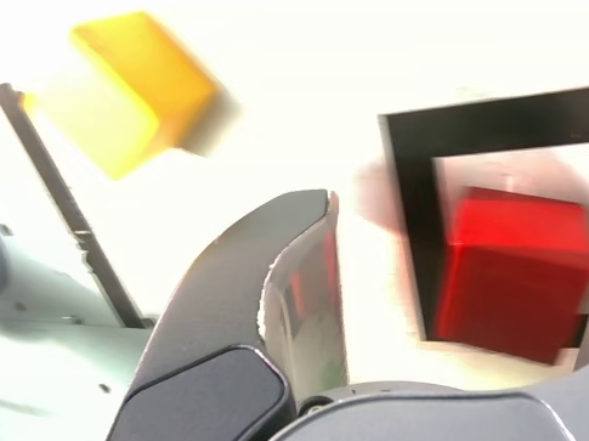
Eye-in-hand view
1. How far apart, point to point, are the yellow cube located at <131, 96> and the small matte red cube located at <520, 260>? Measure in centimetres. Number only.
13.1
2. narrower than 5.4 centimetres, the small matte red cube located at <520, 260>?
yes
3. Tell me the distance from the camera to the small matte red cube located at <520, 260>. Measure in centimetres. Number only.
13.7
